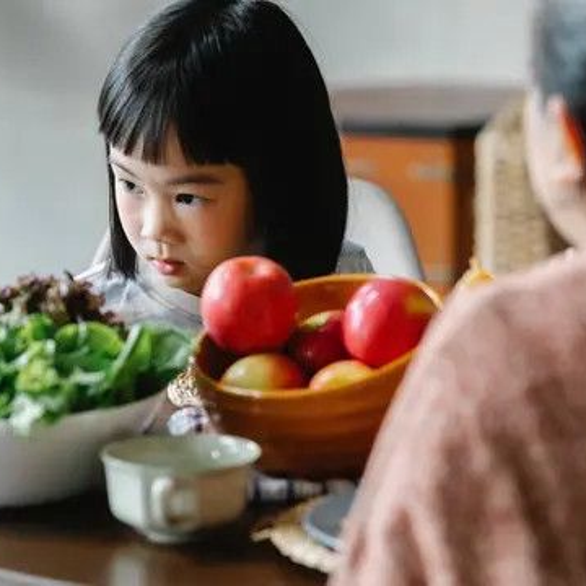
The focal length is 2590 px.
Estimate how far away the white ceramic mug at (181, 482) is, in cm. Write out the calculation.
Edges: (100, 454), (261, 454)
True size ≈ 10.8 cm
Apparent size = 261 − 100 = 161 px
Depth = focal length × true size ÷ apparent size = 2590 × 10.8 ÷ 161 = 173.7 cm
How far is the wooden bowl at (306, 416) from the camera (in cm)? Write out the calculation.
Edges: (193, 359), (412, 359)
True size ≈ 15.7 cm
Apparent size = 412 − 193 = 219 px
Depth = focal length × true size ÷ apparent size = 2590 × 15.7 ÷ 219 = 185.7 cm
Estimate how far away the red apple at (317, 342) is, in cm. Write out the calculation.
Edges: (286, 353), (342, 326)
True size ≈ 4.6 cm
Apparent size = √((342 − 286)² + (353 − 326)²) = 62 px
Depth = focal length × true size ÷ apparent size = 2590 × 4.6 ÷ 62 = 192.2 cm
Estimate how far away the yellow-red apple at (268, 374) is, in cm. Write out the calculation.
Edges: (220, 379), (305, 379)
True size ≈ 6.2 cm
Apparent size = 305 − 220 = 85 px
Depth = focal length × true size ÷ apparent size = 2590 × 6.2 ÷ 85 = 188.9 cm
